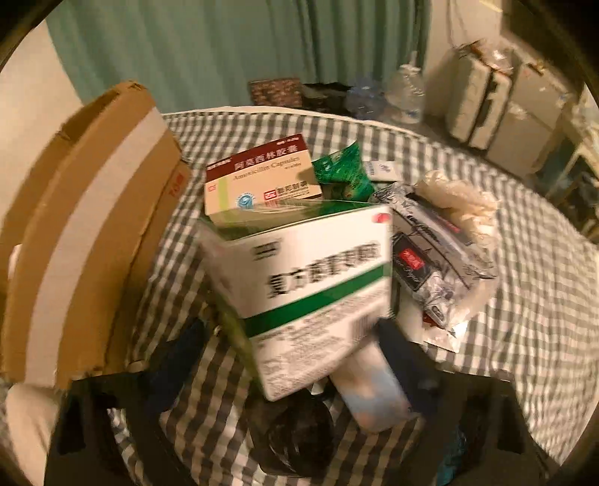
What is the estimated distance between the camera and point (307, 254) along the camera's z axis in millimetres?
80

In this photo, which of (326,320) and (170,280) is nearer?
(326,320)

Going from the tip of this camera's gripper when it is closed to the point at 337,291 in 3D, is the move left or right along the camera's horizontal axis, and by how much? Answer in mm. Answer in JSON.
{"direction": "right", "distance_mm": 19}

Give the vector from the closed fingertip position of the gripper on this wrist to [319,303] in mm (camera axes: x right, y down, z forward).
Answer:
(12, -16, -41)

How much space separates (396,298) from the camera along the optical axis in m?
0.17

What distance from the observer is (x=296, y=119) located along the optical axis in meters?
0.25

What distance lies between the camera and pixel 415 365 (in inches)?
2.72

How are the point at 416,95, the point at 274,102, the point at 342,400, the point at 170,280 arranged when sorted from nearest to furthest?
the point at 342,400
the point at 170,280
the point at 416,95
the point at 274,102

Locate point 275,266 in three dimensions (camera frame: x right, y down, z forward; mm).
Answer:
(-5, 4, 76)

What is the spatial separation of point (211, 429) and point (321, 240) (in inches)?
7.02

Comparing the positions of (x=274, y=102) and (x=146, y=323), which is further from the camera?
(x=274, y=102)

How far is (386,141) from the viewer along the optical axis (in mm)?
229

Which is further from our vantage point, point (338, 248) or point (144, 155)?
point (144, 155)

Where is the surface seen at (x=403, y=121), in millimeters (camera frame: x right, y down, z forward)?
(646, -764, 1036)

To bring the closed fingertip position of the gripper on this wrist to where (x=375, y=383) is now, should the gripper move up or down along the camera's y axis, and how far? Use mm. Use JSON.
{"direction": "down", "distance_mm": 46}

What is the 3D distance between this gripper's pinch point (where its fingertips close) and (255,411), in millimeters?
94

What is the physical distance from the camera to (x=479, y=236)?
0.14 meters

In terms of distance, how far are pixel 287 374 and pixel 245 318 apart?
0.04m

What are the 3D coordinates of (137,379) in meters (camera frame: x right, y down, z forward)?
(-0.053, 0.043, 0.059)

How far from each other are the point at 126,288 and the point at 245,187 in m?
0.15

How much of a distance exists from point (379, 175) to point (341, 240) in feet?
0.53

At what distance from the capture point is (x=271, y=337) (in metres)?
0.08

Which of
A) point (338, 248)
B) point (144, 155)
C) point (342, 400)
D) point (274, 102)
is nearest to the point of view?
point (338, 248)

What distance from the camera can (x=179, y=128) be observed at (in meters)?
0.30

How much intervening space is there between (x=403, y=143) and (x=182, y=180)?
26.5cm

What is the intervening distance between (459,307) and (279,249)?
0.15m

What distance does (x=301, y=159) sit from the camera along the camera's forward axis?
0.19m
